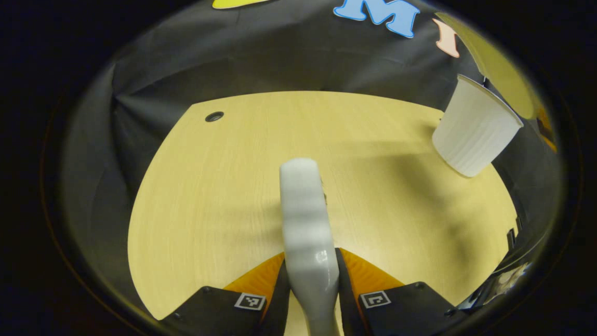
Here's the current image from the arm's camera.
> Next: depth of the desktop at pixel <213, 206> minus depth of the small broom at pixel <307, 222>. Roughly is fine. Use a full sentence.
The additional distance from the camera to the desktop at pixel <213, 206>, beyond the small broom at pixel <307, 222>, is 116 mm.
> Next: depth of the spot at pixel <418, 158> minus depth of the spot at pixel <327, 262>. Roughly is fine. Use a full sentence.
The additional distance from the camera to the spot at pixel <418, 158>, beyond the spot at pixel <327, 262>, is 220 mm.
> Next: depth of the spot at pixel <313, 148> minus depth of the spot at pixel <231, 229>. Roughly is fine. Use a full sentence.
The additional distance from the camera to the spot at pixel <313, 148>, beyond the spot at pixel <231, 229>, is 115 mm.
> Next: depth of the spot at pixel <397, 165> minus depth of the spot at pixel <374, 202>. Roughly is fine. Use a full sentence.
The additional distance from the camera to the spot at pixel <397, 165>, beyond the spot at pixel <374, 202>, is 56 mm.
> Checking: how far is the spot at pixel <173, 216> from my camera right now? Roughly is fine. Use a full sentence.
The distance from the camera to the spot at pixel <173, 216> comes out to 216 mm.
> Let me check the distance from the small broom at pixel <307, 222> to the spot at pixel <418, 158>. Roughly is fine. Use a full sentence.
distance from the small broom at pixel <307, 222> to the spot at pixel <418, 158> is roughly 350 mm
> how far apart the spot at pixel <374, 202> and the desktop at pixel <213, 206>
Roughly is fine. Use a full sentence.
The distance of the spot at pixel <374, 202> from the desktop at pixel <213, 206> is about 262 mm.
